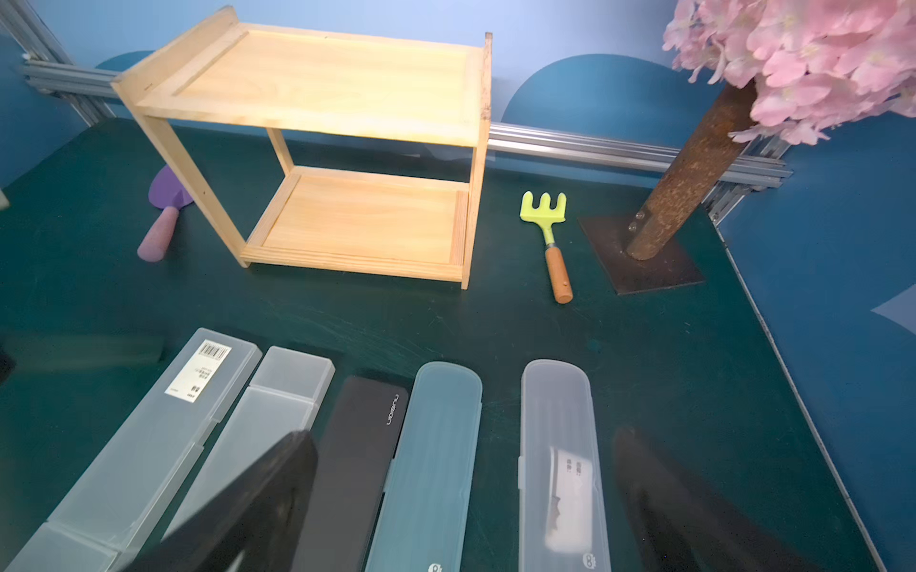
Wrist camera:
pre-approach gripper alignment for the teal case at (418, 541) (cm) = left 3.5, then down 23.0
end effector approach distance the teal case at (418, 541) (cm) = 8.9
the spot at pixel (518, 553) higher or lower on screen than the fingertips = lower
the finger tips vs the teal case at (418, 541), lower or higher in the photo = higher
